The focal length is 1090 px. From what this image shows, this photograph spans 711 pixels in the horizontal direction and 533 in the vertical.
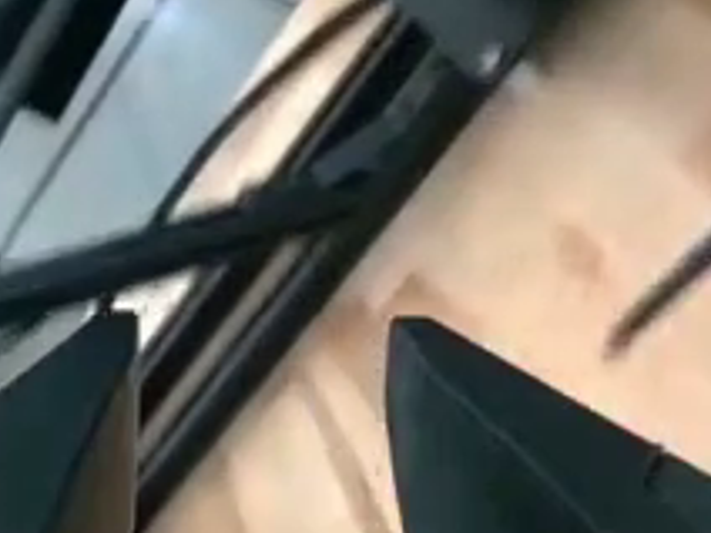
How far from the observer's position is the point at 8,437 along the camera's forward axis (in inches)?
2.92

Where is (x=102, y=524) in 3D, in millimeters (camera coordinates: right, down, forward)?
(-19, 20, 82)

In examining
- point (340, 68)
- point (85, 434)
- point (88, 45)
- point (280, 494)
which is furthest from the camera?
point (88, 45)

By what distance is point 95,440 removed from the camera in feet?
0.251

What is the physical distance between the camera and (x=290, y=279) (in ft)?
1.705

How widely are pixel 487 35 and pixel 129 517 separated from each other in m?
0.389

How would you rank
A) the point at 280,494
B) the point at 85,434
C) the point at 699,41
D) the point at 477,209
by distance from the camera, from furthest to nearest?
the point at 280,494 > the point at 477,209 > the point at 699,41 > the point at 85,434

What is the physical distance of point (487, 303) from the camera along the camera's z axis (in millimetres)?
448

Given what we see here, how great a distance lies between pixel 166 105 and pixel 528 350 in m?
2.165

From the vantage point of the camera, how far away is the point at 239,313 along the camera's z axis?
0.547m

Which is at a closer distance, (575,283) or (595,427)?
(595,427)

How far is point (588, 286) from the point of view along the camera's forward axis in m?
0.414

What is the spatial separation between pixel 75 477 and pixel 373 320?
42.5 cm

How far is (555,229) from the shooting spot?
43.3 centimetres

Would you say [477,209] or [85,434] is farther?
[477,209]

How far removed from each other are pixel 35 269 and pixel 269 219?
106 mm

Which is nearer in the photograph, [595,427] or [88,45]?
[595,427]

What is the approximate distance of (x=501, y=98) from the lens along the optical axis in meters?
0.477

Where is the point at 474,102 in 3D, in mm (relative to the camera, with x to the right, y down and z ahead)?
(49, -72, 483)

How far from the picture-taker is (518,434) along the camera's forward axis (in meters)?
0.082

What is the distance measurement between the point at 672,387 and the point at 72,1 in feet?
1.774

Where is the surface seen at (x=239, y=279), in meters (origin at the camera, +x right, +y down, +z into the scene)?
(-0.060, 0.007, 0.550)

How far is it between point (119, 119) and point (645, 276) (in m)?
2.403
